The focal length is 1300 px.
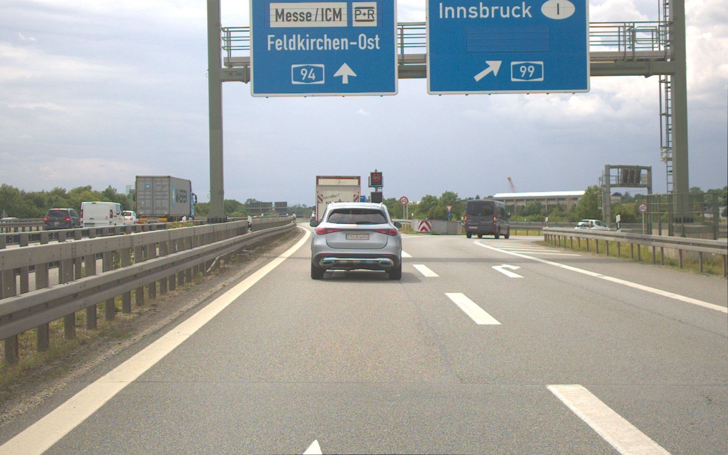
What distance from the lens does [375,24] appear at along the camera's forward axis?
4208 cm

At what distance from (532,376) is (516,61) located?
103 feet

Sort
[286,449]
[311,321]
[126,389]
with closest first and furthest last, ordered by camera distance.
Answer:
[286,449] → [126,389] → [311,321]

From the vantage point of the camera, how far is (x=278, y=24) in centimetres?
4200

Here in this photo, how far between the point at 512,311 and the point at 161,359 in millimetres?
7471

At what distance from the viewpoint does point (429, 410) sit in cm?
955

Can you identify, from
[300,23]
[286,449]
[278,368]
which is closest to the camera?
[286,449]

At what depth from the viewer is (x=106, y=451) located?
8135 mm

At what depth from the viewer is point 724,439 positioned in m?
8.59

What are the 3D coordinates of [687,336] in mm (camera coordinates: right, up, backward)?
(3880, -1346, -15473)

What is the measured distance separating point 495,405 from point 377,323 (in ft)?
22.8

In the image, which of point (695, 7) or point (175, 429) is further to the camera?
point (695, 7)

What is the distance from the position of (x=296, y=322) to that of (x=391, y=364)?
4.50 metres

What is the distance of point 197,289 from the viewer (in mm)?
24723

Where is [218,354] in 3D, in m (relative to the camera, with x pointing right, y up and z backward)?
(-1.45, -1.33, -13.18)

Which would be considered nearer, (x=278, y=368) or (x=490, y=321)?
(x=278, y=368)

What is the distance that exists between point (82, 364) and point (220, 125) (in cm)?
3010

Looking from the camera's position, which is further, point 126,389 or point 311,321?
point 311,321

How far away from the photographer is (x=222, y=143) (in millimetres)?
42404

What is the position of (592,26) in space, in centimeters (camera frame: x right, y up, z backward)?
(752, 633, -4221)

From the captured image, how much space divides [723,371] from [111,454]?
650cm

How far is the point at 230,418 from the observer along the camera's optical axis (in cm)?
923

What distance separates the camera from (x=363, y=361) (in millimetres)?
12696
